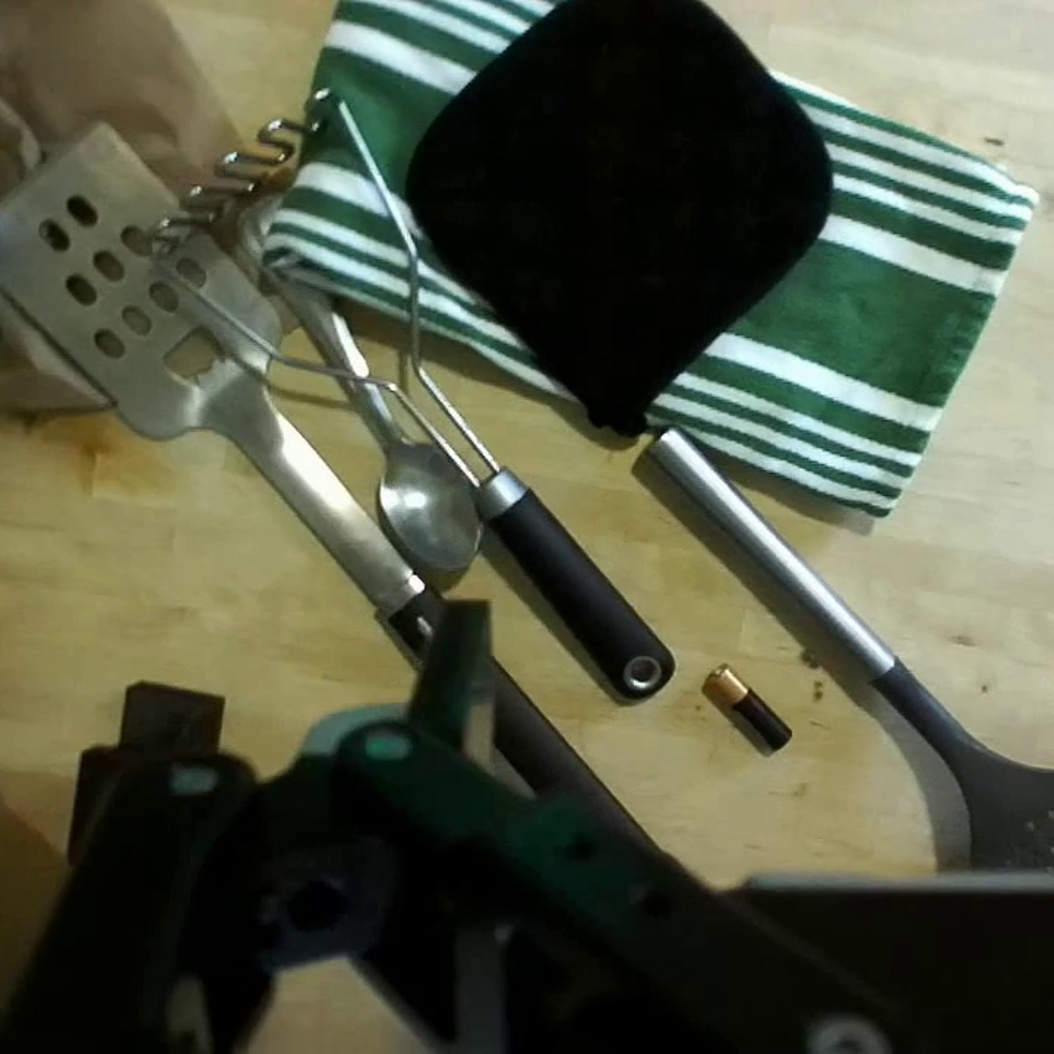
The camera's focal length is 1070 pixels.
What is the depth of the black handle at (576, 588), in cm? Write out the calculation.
True span ≈ 13.0 cm
Edge pixels: (489, 479), (657, 689)
Span in pixels = √((657 - 489)² + (689 - 479)²) = 269 px
Distance from the camera = focal length × true span / span in pixels = 1070 × 13.0 / 269 = 51.7 cm
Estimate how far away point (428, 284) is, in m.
0.49
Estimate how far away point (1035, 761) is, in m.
0.54
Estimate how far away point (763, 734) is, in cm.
52.4
